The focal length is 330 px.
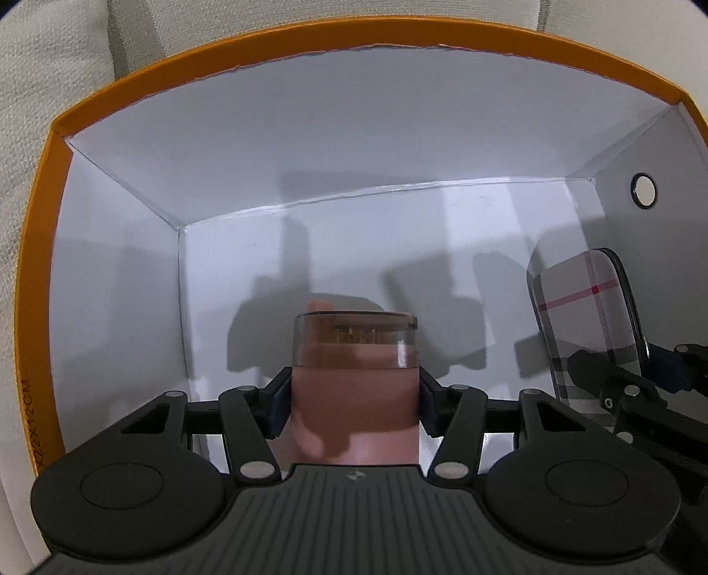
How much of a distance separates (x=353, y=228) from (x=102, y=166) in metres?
0.132

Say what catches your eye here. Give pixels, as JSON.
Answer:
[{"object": "clear smoky cap", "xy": [355, 343]}]

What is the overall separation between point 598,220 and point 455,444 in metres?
0.211

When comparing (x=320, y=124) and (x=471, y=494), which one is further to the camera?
(x=320, y=124)

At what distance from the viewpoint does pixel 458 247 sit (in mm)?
178

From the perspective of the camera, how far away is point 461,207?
0.183 meters

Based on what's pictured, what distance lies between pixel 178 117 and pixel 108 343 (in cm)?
9.0

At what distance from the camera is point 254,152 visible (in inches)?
5.37

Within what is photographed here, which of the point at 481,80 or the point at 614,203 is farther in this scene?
the point at 614,203

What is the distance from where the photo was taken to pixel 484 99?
118 mm

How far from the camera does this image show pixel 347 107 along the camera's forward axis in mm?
119

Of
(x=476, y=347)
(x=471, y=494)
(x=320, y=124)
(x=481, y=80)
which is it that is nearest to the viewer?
(x=471, y=494)

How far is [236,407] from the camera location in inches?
3.45

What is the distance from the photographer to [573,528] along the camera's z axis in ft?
0.121

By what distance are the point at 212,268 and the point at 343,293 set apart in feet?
0.243

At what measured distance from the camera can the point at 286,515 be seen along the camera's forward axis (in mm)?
48

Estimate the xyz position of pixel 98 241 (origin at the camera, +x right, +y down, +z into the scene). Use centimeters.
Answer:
(-9.7, -2.1, 9.7)

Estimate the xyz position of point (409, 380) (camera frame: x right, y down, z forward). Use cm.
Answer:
(2.0, 3.0, 11.5)
